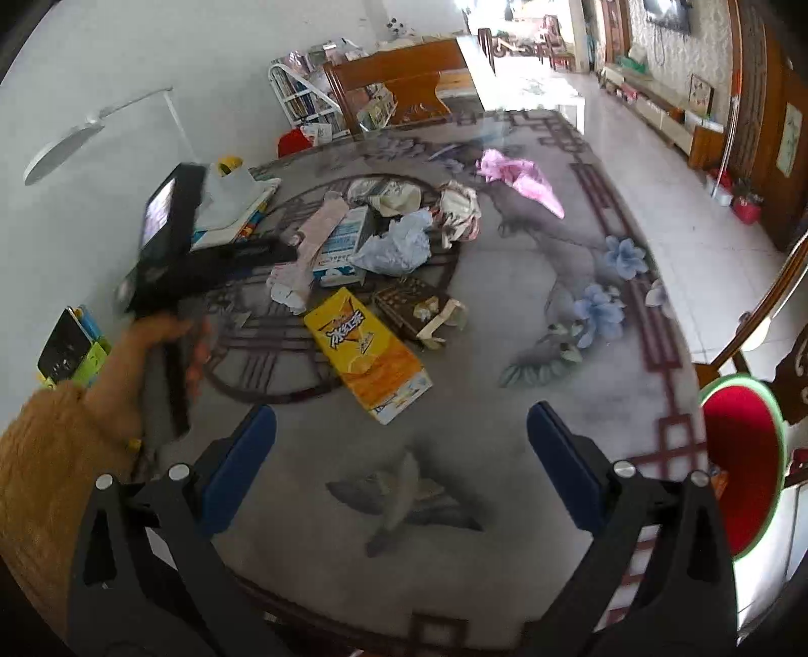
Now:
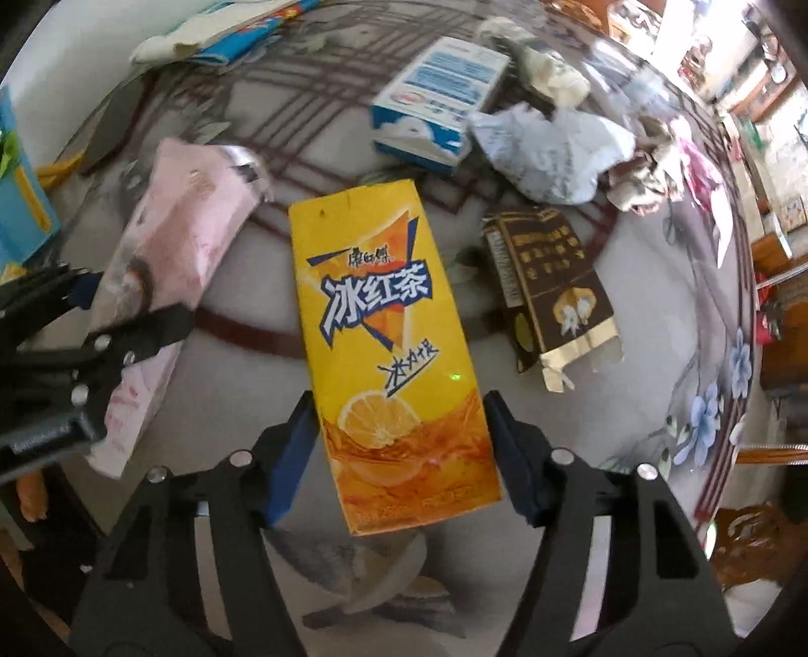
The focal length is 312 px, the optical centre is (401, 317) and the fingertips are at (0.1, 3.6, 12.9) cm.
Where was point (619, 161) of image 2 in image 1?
[425, 228]
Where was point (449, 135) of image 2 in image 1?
[347, 269]
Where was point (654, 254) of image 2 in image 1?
[493, 252]
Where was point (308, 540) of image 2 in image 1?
[350, 480]
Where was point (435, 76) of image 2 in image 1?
[333, 243]
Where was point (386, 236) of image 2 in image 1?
[343, 310]
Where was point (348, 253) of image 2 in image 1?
[331, 322]
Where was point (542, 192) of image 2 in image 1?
[399, 270]
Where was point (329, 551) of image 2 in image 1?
[362, 482]
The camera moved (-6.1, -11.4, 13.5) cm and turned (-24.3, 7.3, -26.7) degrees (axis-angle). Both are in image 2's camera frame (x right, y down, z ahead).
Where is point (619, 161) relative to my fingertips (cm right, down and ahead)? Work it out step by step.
Same point in image 1: (425, 228)
Lens distortion: too large to triangulate
Depth ≈ 12.1 cm
Right of the camera ≈ 11.7 cm
Down from the camera ≈ -8.4 cm
Offset = (right, down, depth) − fingertips = (11.7, -8.4, 12.1) − (0.1, 3.6, 12.9) = (11.6, -12.0, -0.8) cm
If I closed now, would that point be between the fingertips? no
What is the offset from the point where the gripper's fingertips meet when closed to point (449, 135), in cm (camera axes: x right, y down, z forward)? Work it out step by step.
Same point in image 1: (347, 269)
Lens distortion: too large to triangulate
Depth ≈ 13.4 cm
Right of the camera ≈ 2.4 cm
Down from the camera ≈ -9.0 cm
Offset = (right, down, depth) − fingertips = (2.4, -9.0, 13.4) − (0.1, 3.6, 12.9) = (2.3, -12.6, 0.5) cm
If I closed now, would that point be between the fingertips? no
